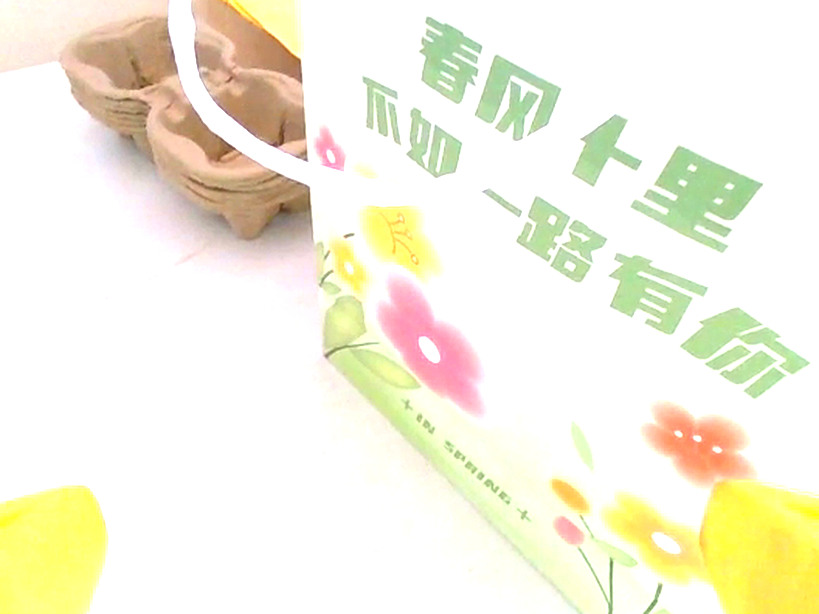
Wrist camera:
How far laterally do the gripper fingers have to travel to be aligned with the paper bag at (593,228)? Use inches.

right 1.8 in

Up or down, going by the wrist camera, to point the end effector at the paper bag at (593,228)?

up

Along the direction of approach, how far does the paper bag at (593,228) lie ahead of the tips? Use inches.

2.6 in

